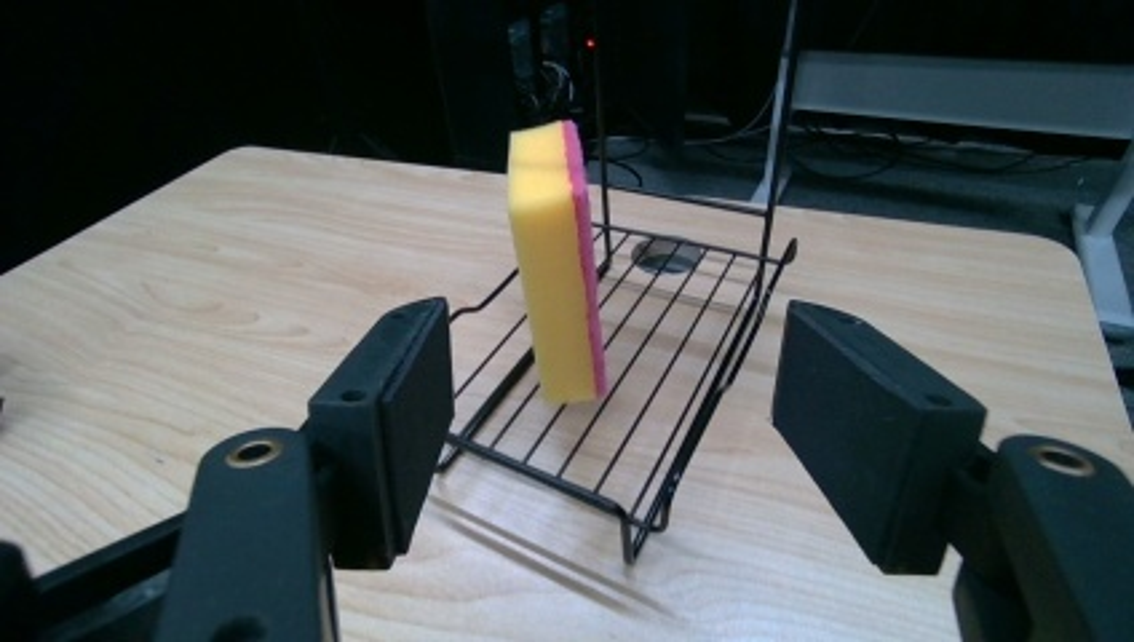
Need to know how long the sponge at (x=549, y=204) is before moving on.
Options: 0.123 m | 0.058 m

0.123 m

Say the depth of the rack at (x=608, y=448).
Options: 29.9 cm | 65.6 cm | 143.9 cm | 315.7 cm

29.9 cm

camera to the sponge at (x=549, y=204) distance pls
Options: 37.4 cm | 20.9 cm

20.9 cm

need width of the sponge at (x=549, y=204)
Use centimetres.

2.8 cm.

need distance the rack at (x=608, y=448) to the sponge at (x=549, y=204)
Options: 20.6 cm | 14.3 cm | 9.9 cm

14.3 cm

